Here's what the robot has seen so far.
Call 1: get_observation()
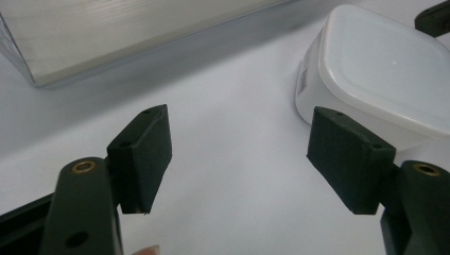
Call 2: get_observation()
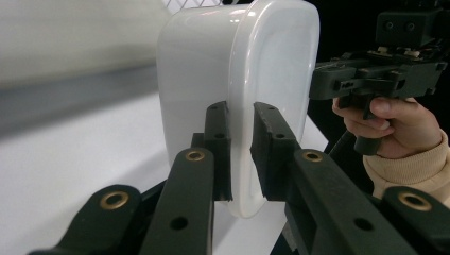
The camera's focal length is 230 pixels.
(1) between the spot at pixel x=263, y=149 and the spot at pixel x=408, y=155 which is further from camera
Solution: The spot at pixel x=408, y=155 is more distant.
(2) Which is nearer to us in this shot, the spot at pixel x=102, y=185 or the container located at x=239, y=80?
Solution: the container located at x=239, y=80
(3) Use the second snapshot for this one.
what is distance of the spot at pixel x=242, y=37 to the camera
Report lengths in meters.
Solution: Approximately 0.110 m.
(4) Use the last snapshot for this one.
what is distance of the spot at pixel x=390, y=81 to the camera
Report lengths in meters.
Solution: 0.186 m.
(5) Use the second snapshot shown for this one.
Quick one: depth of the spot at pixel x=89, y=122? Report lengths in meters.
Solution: Around 0.225 m.
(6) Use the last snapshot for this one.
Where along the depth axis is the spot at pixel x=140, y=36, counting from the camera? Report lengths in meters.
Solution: I'd say 0.303 m.
